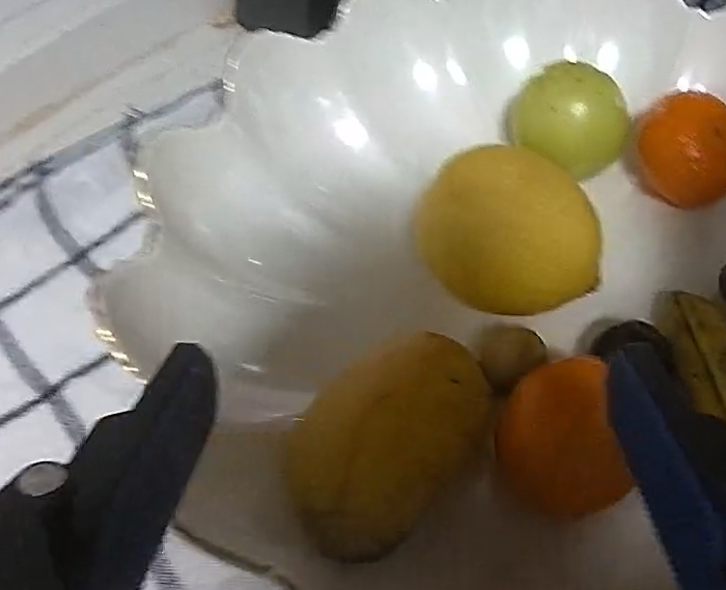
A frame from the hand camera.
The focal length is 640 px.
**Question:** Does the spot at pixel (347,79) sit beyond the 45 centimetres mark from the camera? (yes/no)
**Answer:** no

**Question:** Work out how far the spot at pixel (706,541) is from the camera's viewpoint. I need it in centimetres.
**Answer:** approximately 6.8 centimetres

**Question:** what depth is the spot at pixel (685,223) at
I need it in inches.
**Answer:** approximately 9.3 inches

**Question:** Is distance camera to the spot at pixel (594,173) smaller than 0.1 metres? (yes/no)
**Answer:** no

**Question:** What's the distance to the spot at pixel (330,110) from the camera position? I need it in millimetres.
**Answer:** approximately 259 millimetres

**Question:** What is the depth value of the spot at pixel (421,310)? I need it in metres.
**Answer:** approximately 0.235 metres

